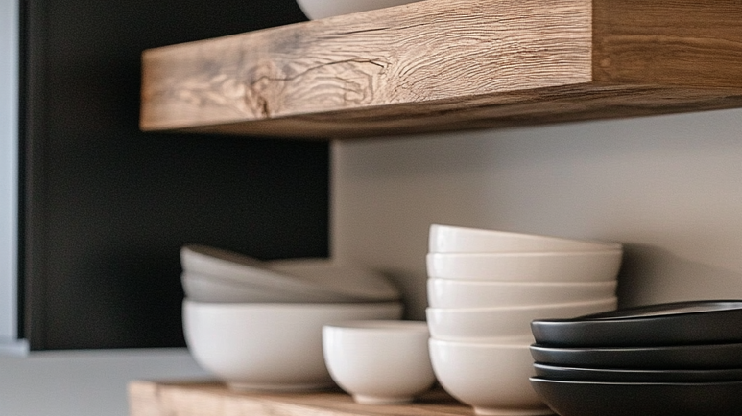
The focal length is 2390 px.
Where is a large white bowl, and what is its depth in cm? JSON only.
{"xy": [270, 339], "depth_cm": 230.2}
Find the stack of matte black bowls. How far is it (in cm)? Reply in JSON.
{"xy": [654, 366], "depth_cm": 189.3}
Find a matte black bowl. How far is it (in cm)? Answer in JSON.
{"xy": [660, 326], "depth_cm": 188.7}
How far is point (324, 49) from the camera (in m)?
2.129
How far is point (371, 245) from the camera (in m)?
2.543
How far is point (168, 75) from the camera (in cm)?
236.4
